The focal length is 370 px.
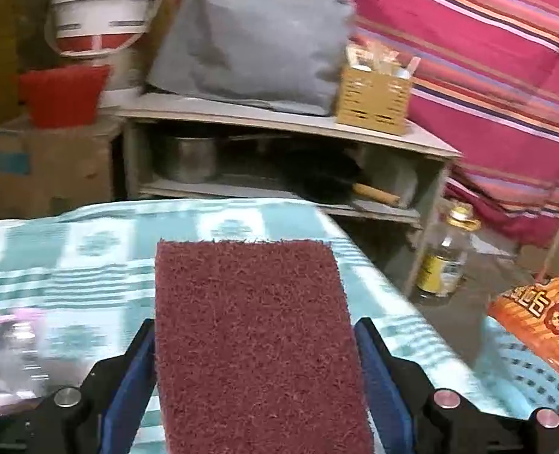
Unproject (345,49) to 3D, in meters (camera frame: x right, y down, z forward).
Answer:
(0.156, -0.409, 0.780)

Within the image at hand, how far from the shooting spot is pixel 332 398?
93mm

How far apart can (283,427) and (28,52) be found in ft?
3.737

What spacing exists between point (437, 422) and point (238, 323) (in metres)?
0.061

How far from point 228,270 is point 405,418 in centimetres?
7.0

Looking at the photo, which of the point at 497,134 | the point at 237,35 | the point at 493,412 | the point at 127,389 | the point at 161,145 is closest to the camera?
the point at 127,389

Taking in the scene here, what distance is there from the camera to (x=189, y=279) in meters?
0.112

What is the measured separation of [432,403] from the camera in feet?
0.238

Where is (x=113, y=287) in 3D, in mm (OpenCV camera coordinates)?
(-158, 58, 329)

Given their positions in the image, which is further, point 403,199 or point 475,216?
point 475,216

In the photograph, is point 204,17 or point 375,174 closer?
point 204,17

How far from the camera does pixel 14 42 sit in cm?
70.7

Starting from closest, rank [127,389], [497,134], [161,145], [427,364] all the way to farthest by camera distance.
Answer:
[127,389] < [427,364] < [161,145] < [497,134]

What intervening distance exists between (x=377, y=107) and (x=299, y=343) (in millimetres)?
761

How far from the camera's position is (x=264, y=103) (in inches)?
32.73

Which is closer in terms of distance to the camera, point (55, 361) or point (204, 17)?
point (55, 361)

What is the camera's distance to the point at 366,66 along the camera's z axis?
30.64 inches

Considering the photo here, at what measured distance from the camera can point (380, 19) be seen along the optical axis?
94.9 cm

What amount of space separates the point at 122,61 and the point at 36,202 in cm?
43.6

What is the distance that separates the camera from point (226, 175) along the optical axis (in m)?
0.963

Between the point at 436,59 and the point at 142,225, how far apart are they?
102.5cm

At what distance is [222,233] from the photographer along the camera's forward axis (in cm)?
44.1

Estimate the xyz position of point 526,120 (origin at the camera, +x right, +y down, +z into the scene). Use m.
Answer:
(0.918, -0.393, 1.114)
